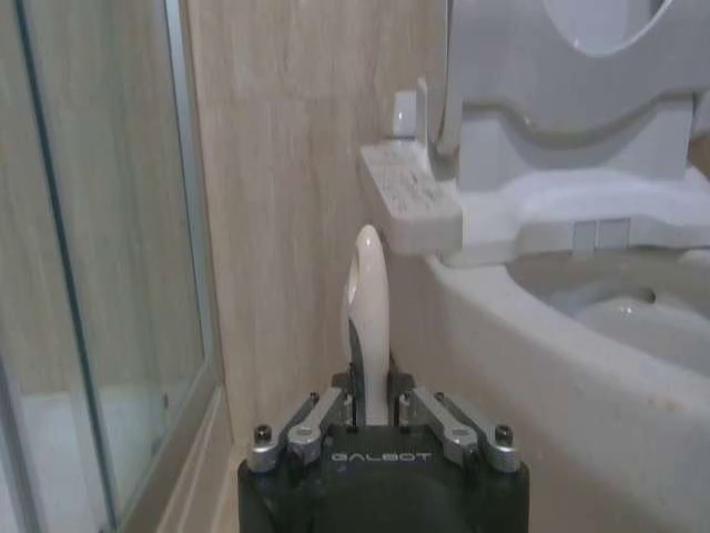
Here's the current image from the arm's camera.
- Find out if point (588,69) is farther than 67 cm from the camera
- No
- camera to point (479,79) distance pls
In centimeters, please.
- About 36.7 cm.
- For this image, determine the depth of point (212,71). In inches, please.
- 22.6 in, roughly.
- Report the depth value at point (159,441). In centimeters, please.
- It's roughly 58.9 cm from the lens.
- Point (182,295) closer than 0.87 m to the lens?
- Yes
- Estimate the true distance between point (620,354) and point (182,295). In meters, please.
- The distance is about 0.596 m.
